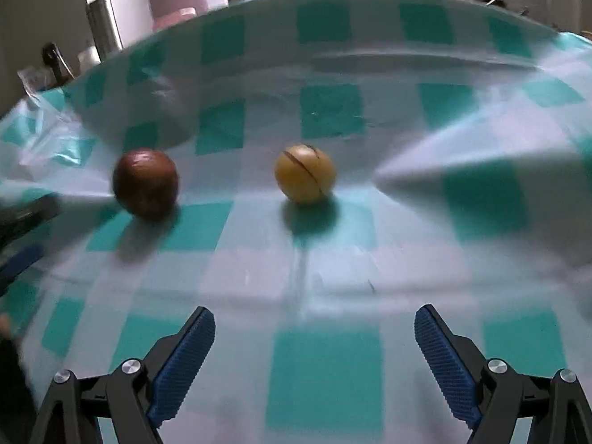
Q1. Which direction, right or left, is a sideways-moving arm going if it passes over the small yellow round fruit located at x=304, y=172 before the dark red round apple?
Options: right | left
A1. left

Q2. Tap the dark red round apple on its side nearest the small yellow round fruit located at x=304, y=172. Does it scoot left or right as the camera sees it?
Options: left | right
A2. left

